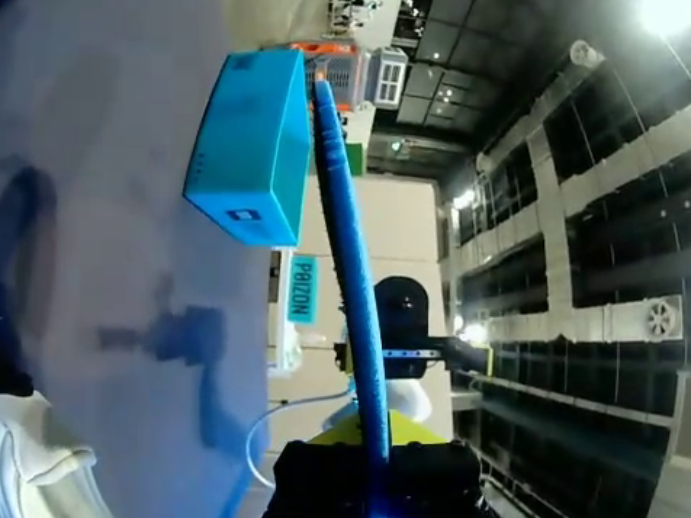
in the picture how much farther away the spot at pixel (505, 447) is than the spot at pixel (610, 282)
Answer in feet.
4.5 ft.

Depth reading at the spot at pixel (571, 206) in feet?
14.1 ft.

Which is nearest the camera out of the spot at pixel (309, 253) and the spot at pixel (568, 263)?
The spot at pixel (309, 253).

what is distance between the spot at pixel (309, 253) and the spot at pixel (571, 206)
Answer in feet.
15.3 ft.

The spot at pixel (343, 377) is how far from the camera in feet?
7.1 ft.

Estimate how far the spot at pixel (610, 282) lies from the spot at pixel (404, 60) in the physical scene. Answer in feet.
14.7 ft.

